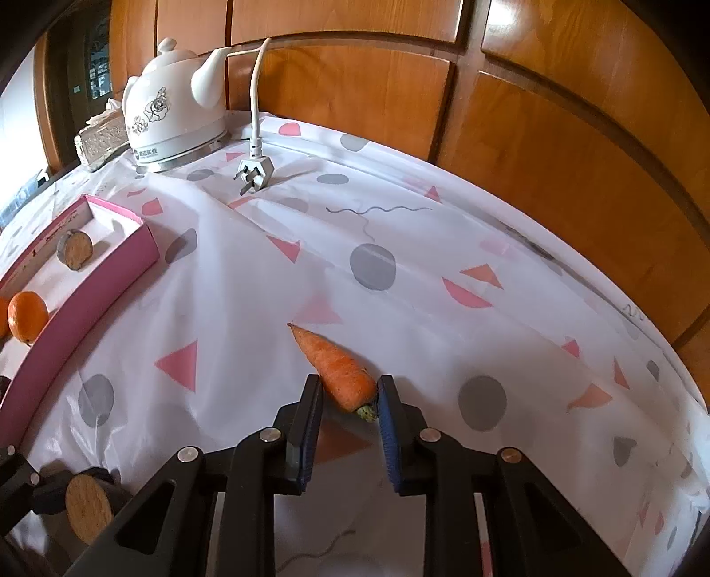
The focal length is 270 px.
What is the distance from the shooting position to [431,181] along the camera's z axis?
237 mm

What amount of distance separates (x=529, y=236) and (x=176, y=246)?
0.991 ft

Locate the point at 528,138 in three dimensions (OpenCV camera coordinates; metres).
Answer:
(0.165, -0.158, 0.173)

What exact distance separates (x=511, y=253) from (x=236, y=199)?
240 millimetres

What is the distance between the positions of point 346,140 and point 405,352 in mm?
227

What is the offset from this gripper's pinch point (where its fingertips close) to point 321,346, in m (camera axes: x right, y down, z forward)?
(-0.015, -0.019, 0.002)

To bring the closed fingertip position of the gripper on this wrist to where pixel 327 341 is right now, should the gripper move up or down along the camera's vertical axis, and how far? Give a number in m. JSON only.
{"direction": "up", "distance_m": 0.020}

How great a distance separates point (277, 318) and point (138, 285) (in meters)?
0.105

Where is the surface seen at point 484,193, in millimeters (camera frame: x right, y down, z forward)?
(128, -110, 219)

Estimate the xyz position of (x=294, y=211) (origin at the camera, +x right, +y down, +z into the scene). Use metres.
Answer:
(-0.039, -0.069, 0.183)

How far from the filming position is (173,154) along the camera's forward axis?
0.258 meters

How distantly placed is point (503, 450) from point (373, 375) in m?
0.076

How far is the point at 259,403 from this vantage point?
0.118 m

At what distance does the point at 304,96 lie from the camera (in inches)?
10.78

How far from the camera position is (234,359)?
127mm

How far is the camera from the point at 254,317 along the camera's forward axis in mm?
142

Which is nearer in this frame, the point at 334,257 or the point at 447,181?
the point at 334,257

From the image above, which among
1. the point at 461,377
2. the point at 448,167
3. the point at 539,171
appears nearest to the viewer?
the point at 461,377

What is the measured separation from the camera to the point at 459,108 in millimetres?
198

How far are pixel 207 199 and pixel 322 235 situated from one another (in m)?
0.098

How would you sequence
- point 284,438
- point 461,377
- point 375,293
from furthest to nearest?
point 375,293 → point 461,377 → point 284,438

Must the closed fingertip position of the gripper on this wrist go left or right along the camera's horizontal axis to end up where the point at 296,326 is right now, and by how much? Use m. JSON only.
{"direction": "left", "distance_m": 0.029}

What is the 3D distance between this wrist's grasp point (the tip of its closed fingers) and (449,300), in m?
0.070

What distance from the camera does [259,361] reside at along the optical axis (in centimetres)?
12.9

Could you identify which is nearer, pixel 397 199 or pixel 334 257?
pixel 334 257

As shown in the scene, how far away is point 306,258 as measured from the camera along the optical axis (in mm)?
168

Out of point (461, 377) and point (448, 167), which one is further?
point (448, 167)
